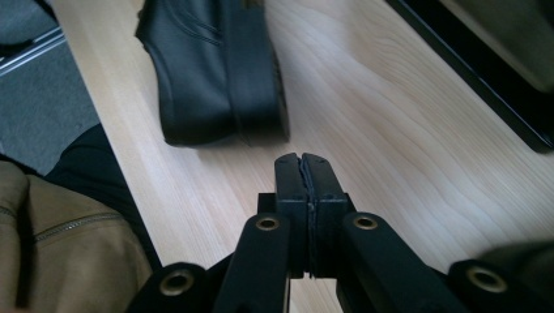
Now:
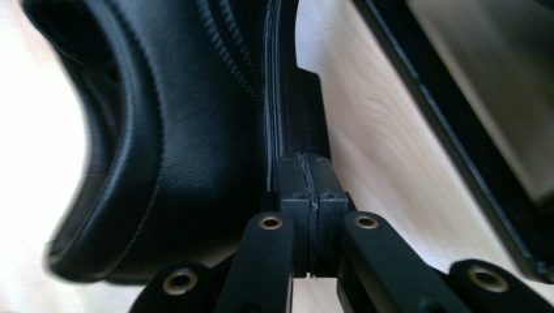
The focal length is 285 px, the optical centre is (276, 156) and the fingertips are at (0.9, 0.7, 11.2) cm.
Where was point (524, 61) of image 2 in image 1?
out of view
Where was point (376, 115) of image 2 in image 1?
[387, 47]
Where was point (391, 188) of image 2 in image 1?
[404, 96]
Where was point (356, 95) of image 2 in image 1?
[368, 36]
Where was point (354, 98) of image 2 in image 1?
[367, 38]
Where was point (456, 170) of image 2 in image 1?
[462, 78]
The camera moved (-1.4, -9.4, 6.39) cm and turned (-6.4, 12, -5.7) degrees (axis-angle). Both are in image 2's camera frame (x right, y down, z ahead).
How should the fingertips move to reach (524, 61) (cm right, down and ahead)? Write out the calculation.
In image 1: out of view, so can't triangulate
Depth ≈ 21.9 cm
Right of the camera ≈ 19.3 cm
Down from the camera ≈ -7.3 cm
From the fingertips = (right, down, depth) - fingertips = (19.3, -7.3, 21.9) - (0.9, 0.7, 11.2) = (18.4, -8.0, 10.7) cm
Between the fingers? no
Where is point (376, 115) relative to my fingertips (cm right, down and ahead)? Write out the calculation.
In image 1: (387, 47)
Lens distortion: small
Without the rotation = (387, 47) rotated by (6.4, -12, 5.7) degrees = (338, 26)
Shift in y = 26 - 115 = -89 px
Pixels from centre = 26 - 156 = -130 px
Depth = (focal length · move down - pixels from centre · move ahead) / shift = (285 · (-9.4) - (-130) · 6.39) / (-89) = (-2679 - (-830.7)) / (-89) = -1848.3 / (-89) = 20.8 cm
Right of the camera = (x - centre x) · depth / focal length = (376 - 276) · 20.8 / 285 = 7.3 cm
Down from the camera = (y - centre y) · depth / focal length = (115 - 156) · 20.8 / 285 = -3.0 cm
From the fingertips = (right, down, depth) - fingertips = (7.3, -3.0, 20.8) - (0.9, 0.7, 11.2) = (6.4, -3.7, 9.6) cm
Between the fingers? no
